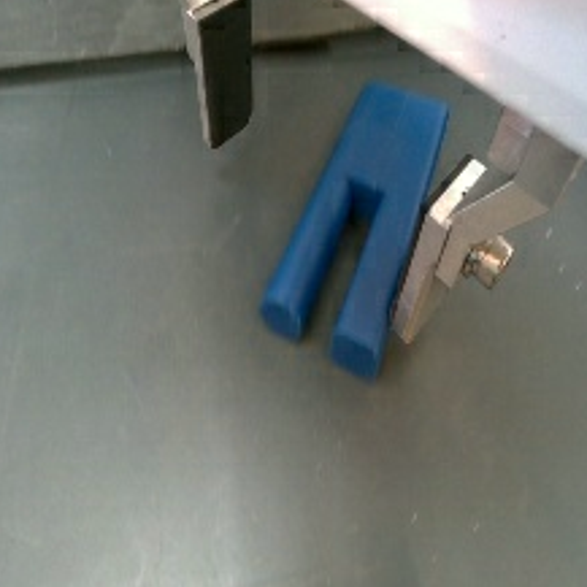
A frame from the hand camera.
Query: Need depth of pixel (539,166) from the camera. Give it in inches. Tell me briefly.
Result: Seen from the camera, pixel (539,166) lies at a depth of 3.4 in.
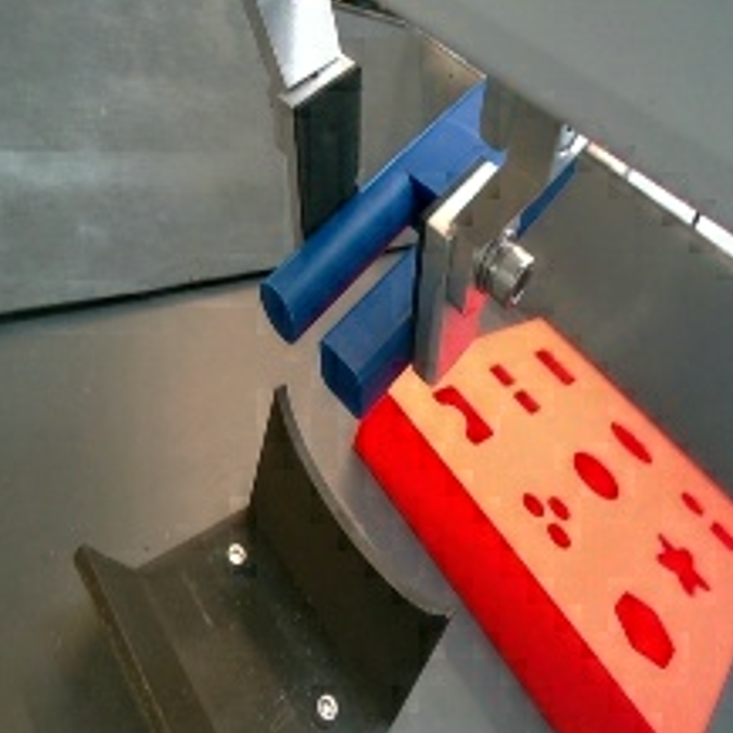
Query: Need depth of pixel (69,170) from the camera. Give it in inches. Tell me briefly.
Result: Seen from the camera, pixel (69,170) lies at a depth of 14.3 in.
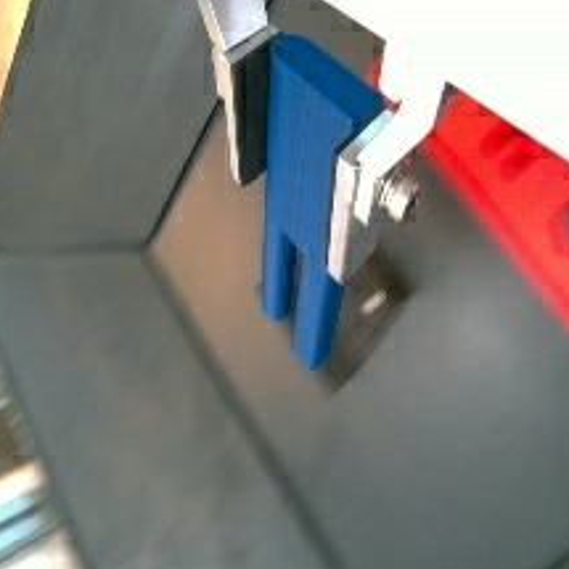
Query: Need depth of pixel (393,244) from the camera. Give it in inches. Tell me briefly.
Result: Seen from the camera, pixel (393,244) lies at a depth of 16.2 in.
